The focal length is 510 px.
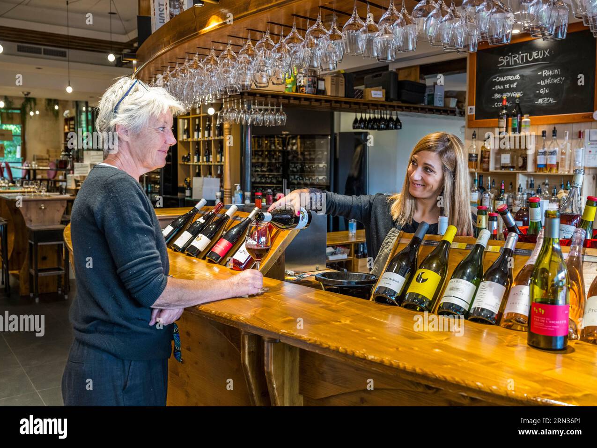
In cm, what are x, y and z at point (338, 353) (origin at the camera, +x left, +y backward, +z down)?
(-10, -125, 32)

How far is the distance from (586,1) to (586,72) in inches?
143

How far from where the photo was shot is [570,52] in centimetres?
484

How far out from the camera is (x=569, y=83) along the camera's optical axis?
488cm

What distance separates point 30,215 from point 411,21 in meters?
5.56

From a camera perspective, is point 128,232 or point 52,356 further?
point 52,356

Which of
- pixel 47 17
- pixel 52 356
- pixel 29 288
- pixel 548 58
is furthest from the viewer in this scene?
pixel 47 17

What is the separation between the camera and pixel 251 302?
1732 millimetres

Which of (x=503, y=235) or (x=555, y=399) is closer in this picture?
(x=555, y=399)

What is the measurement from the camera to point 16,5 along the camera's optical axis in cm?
949

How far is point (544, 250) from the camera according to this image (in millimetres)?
1396

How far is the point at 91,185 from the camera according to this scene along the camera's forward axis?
61.4 inches

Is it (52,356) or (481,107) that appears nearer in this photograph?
(52,356)

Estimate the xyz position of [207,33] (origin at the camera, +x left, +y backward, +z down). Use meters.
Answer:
(0.50, -2.80, -1.04)

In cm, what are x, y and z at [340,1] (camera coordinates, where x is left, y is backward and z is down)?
(-17, -209, -91)

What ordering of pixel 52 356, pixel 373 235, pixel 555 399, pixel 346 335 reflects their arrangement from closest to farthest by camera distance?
pixel 555 399 < pixel 346 335 < pixel 373 235 < pixel 52 356

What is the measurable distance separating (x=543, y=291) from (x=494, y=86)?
4768 mm

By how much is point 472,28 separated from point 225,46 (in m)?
1.56

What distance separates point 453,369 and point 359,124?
6782 mm

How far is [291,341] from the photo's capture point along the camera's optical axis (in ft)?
4.50

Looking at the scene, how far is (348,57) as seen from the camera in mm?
8973

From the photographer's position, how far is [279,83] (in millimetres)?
2907

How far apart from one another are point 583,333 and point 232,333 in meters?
1.17
